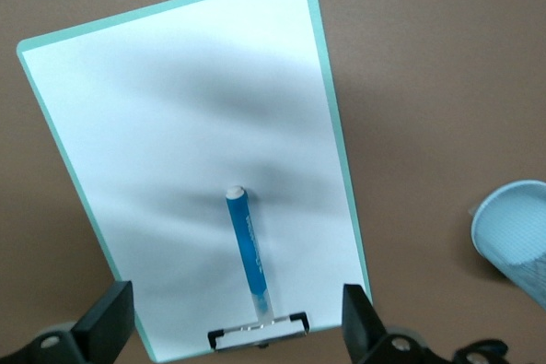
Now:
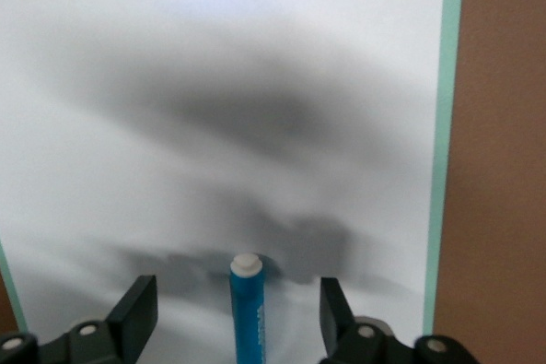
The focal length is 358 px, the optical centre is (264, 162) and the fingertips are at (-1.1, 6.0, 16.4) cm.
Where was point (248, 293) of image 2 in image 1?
[238, 208]
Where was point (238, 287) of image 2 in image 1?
[232, 205]
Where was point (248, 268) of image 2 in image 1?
[235, 194]
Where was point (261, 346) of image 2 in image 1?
[253, 242]
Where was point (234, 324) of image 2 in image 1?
[234, 229]
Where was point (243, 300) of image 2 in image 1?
[236, 213]
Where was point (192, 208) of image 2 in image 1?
[198, 164]
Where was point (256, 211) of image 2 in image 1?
[235, 161]
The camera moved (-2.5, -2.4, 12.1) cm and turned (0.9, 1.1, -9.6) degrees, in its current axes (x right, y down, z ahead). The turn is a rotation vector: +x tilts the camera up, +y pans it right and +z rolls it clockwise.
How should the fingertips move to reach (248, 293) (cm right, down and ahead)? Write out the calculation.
Same point in image 1: (238, 208)
Lens distortion: small
Without the rotation = (238, 208) rotated by (-0.9, -1.1, 9.6) degrees = (223, 208)
Disparity in y = 208 - 293 = -85 px
Pixels from centre = 208 - 162 = 46 px
Depth = (focal length · move down - pixels from centre · move ahead) / disparity = (358 · (-2.4) - 46 · 12.1) / (-85) = (-859.2 - 556.6) / (-85) = -1415.8 / (-85) = 16.7 cm
Right of the camera = (x - centre x) · depth / focal length = (248 - 264) · 16.7 / 358 = -0.7 cm
Down from the camera = (y - centre y) · depth / focal length = (293 - 162) · 16.7 / 358 = 6.1 cm
From the fingertips = (right, down, depth) - fingertips = (-0.7, 6.1, 16.7) - (-1.1, 6.0, 16.4) = (0.4, 0.1, 0.3) cm
Between the fingers? yes
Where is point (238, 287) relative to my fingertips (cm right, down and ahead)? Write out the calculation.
Same point in image 1: (232, 205)
Lens distortion: small
Without the rotation = (232, 205) rotated by (-0.9, -1.1, 9.6) degrees = (218, 204)
Disparity in y = 204 - 287 = -83 px
Pixels from centre = 204 - 162 = 42 px
Depth = (focal length · move down - pixels from centre · move ahead) / disparity = (358 · (-2.4) - 42 · 12.1) / (-83) = (-859.2 - 508.2) / (-83) = -1367.4 / (-83) = 16.5 cm
Right of the camera = (x - centre x) · depth / focal length = (238 - 264) · 16.5 / 358 = -1.2 cm
Down from the camera = (y - centre y) · depth / focal length = (287 - 162) · 16.5 / 358 = 5.8 cm
From the fingertips = (right, down, depth) - fingertips = (-1.2, 5.8, 16.5) - (-1.1, 6.0, 16.4) = (-0.1, -0.2, 0.1) cm
Between the fingers? yes
